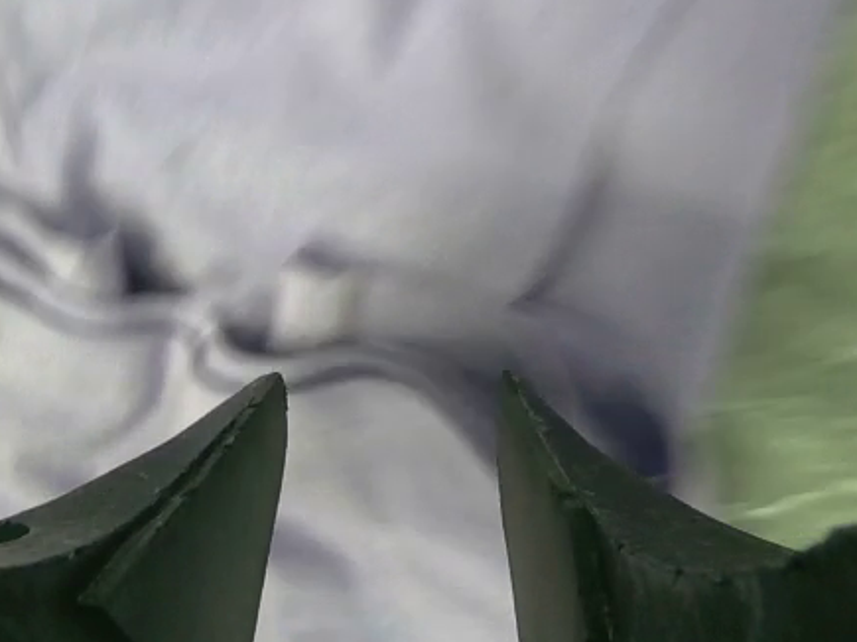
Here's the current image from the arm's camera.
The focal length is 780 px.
For the fingertips to be even with the cloth at (381, 117), the arm must advance 4.4 centimeters.
The horizontal offset in the image from the tool tip to the cloth at (381, 117) is 0.2 centimeters left.
